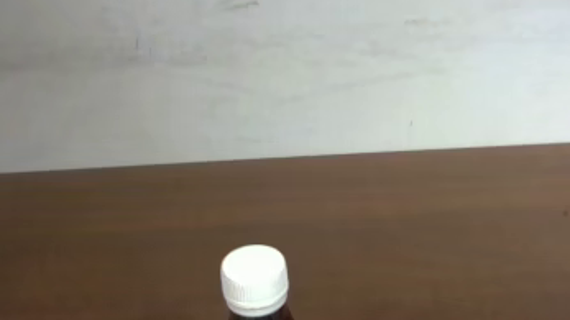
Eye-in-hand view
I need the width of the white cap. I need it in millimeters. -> approximately 29 mm
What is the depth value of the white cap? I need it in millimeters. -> approximately 237 mm
